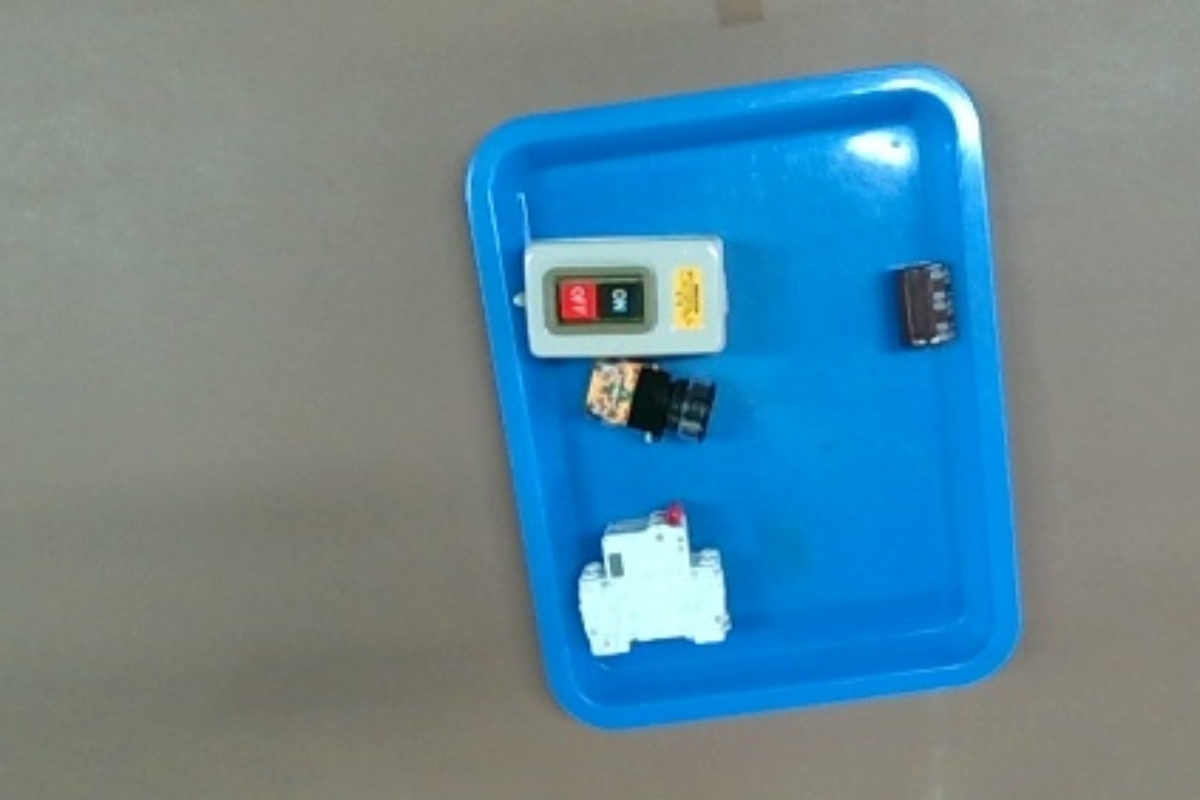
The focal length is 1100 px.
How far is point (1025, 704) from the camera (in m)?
0.648
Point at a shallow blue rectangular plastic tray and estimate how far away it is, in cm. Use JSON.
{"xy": [849, 475], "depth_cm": 61.9}
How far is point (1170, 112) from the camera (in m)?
0.577
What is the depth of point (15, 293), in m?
0.596
